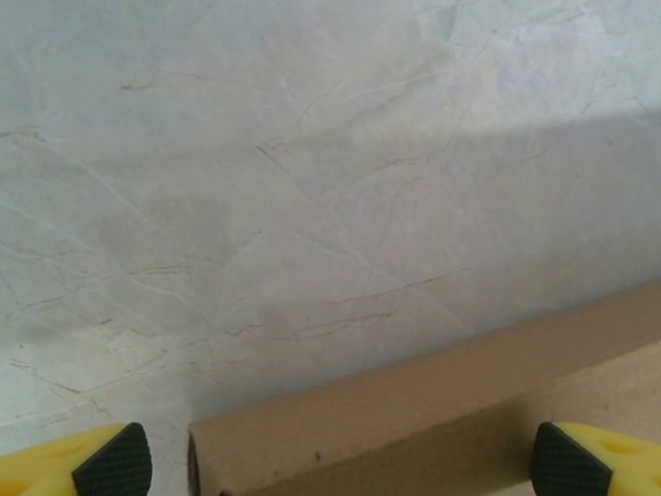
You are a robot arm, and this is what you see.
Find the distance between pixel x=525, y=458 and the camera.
0.10 m
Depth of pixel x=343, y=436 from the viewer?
0.09 m
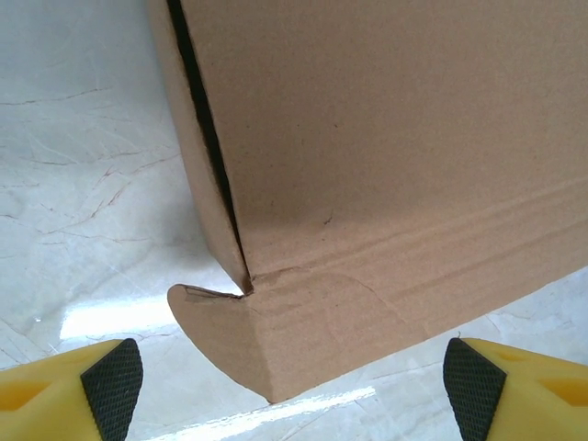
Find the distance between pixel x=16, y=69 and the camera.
0.13 m
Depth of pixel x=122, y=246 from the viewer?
0.16 m
